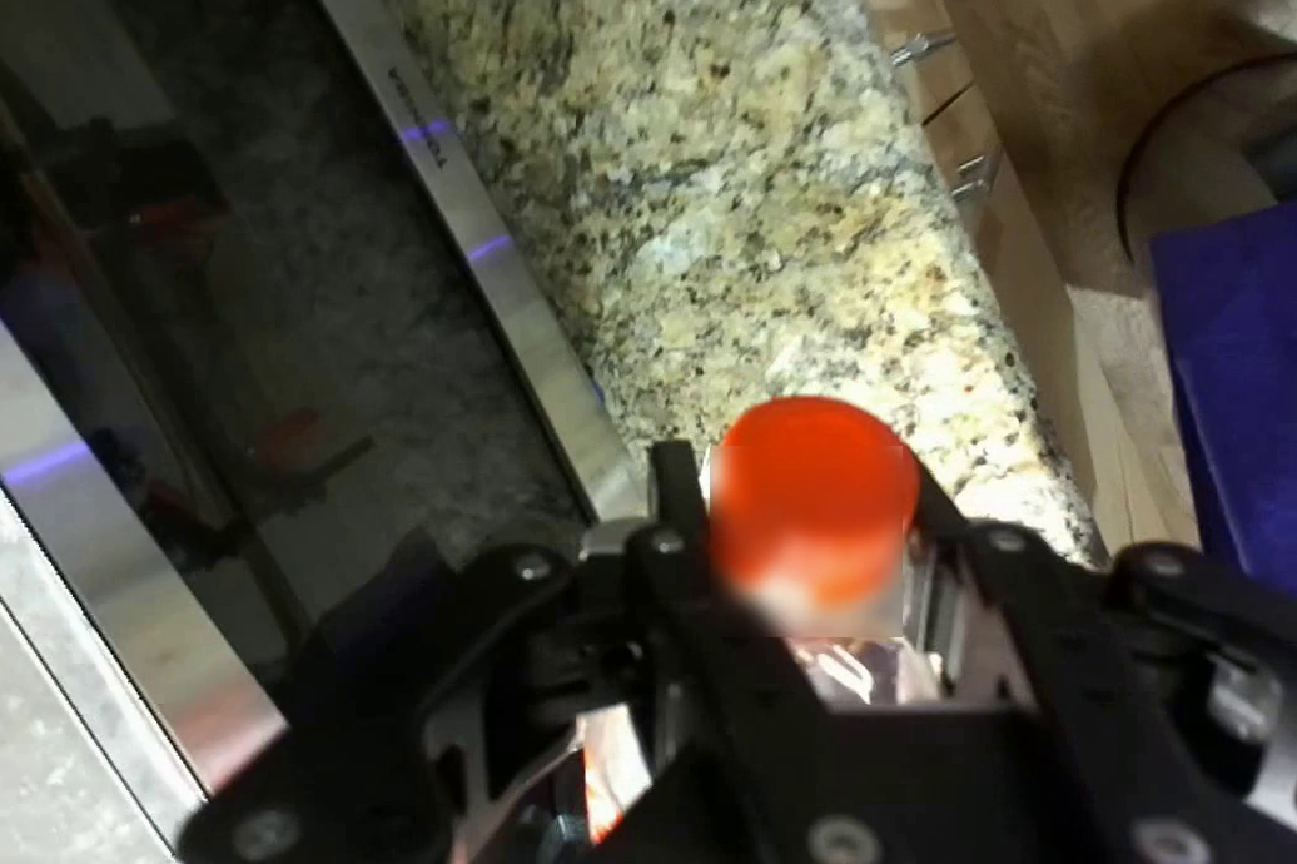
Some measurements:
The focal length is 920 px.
width of the orange-red cap located at <813, 467> in scene = 32 mm
